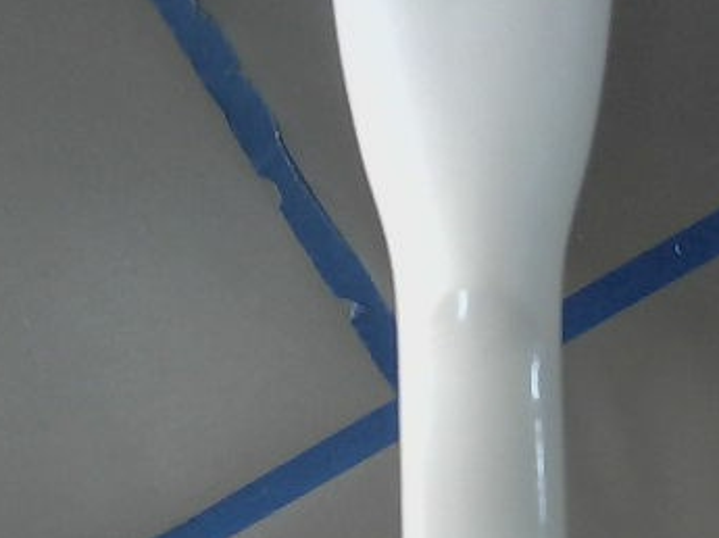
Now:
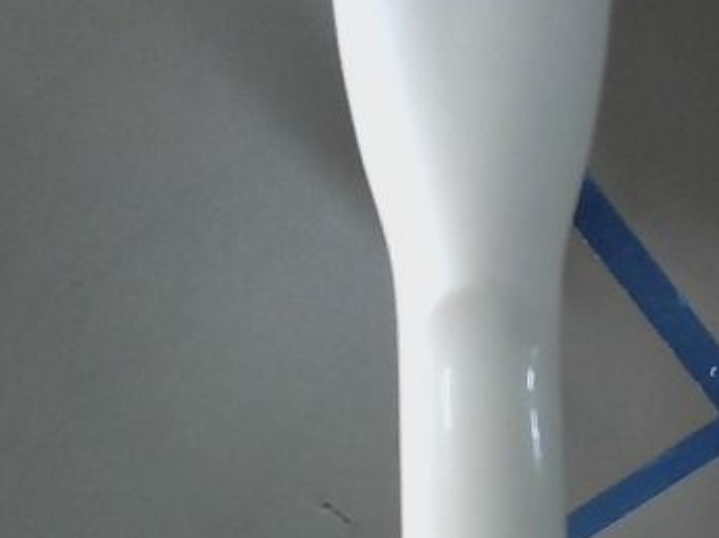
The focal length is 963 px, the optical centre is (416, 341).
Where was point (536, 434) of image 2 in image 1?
moved
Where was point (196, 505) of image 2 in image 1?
out of view
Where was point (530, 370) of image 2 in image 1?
moved
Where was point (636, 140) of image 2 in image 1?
out of view
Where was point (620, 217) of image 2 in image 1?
out of view
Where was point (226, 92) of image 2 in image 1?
out of view
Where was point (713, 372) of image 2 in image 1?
out of view
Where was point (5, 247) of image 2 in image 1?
out of view
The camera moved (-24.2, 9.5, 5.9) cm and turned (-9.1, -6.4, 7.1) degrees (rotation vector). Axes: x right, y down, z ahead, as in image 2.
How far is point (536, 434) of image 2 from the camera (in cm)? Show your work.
Match in image 1: it moved, so can't triangulate
Depth ≈ 12.8 cm
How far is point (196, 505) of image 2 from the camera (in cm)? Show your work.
Match in image 1: out of view, so can't triangulate
Depth ≈ 26.1 cm
